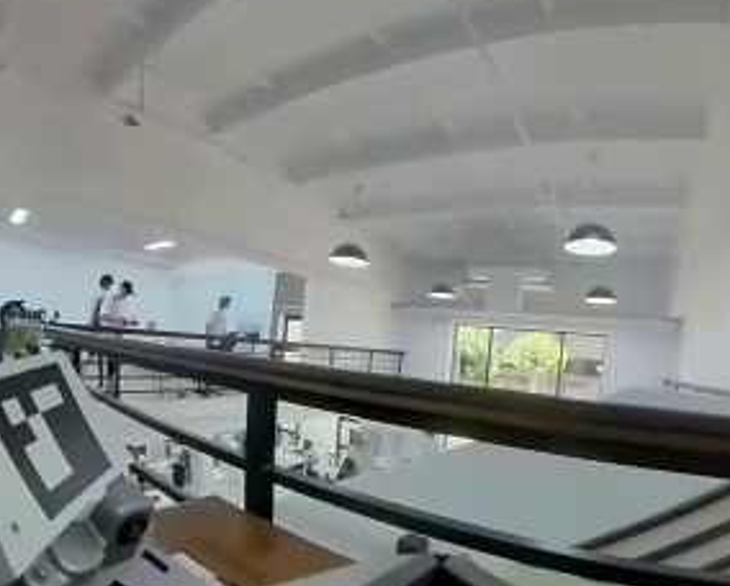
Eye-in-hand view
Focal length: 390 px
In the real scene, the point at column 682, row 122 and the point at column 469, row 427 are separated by 439 cm, point to point.
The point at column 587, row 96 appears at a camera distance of 324 cm.
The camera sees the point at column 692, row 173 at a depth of 356 cm.
